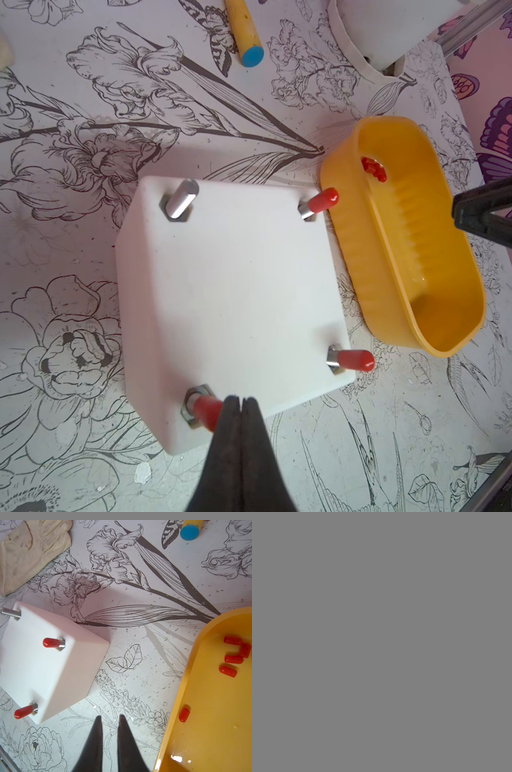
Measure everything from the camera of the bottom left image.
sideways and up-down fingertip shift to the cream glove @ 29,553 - left: 0.191 meters; up: 0.117 meters
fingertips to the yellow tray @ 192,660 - 0.108 meters
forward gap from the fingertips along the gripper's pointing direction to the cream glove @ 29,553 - 0.323 meters
